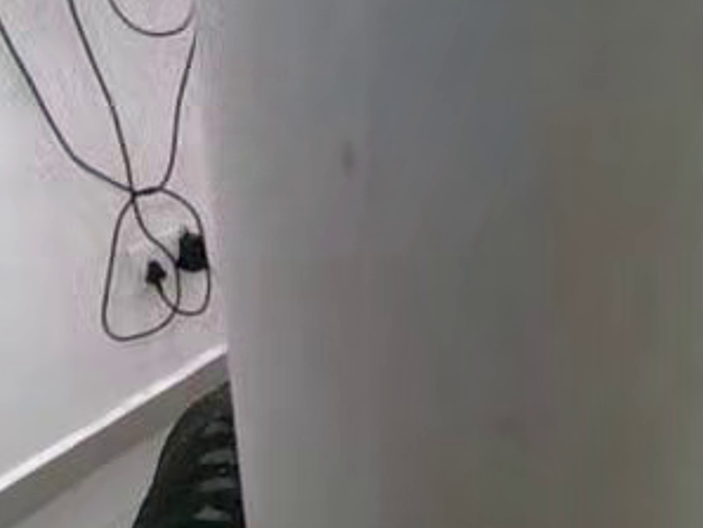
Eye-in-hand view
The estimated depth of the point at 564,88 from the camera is 4.9 centimetres.
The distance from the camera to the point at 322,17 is 5.1 centimetres.
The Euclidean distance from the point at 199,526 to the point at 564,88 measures 3.9 centimetres.
